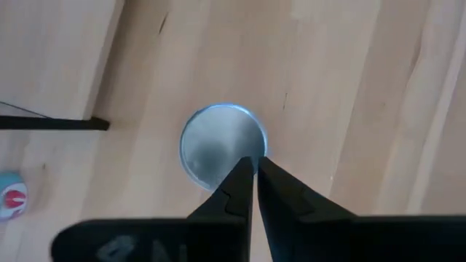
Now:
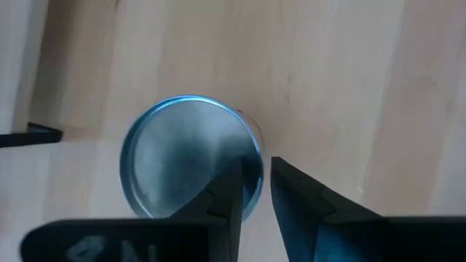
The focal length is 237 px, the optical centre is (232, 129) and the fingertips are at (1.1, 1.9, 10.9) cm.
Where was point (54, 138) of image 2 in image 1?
[105, 127]
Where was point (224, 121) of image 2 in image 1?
[246, 123]
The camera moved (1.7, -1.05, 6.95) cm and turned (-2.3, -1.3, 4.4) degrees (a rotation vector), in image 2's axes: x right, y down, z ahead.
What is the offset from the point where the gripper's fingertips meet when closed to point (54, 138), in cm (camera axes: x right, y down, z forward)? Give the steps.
Same point in image 1: (105, 127)
Lens distortion: small
With the camera's turn undone = (105, 127) rotated by (2.3, 1.3, -4.4) degrees = (112, 127)
Parallax in x = 112 - 54 = 58 px
Pixels from centre = 112 - 232 = -120 px
Depth = (focal length * move right - pixels from centre * move ahead) / parallax = (237 * 1.7 - (-120) * 6.95) / 58 = (402.9 - (-834)) / 58 = 1236.9 / 58 = 21.3 cm
Right of the camera ≈ -16.2 cm
Down from the camera ≈ 0.8 cm
Offset = (right, down, depth) - fingertips = (-16.2, 0.8, 21.3) - (1.1, 1.9, 10.9) = (-17.3, -1.1, 10.4) cm
If I closed now, would that point be between the fingertips? no
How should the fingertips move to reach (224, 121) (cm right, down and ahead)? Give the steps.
Same point in image 1: (246, 123)
Lens distortion: small
With the camera's turn undone = (246, 123) rotated by (2.3, 1.3, -4.4) degrees = (251, 112)
Parallax in x = 251 - 224 = 27 px
Pixels from centre = 251 - 232 = 19 px
Depth = (focal length * move right - pixels from centre * move ahead) / parallax = (237 * 1.7 - 19 * 6.95) / 27 = (402.9 - 132.05) / 27 = 270.85 / 27 = 10.0 cm
Right of the camera = (x - centre x) * depth / focal length = (224 - 232) * 10.0 / 237 = -0.3 cm
Down from the camera = (y - centre y) * depth / focal length = (121 - 129) * 10.0 / 237 = -0.3 cm
Offset = (right, down, depth) - fingertips = (-0.3, -0.3, 10.0) - (1.1, 1.9, 10.9) = (-1.4, -2.2, -0.9) cm
If I closed now, would that point be between the fingertips? no
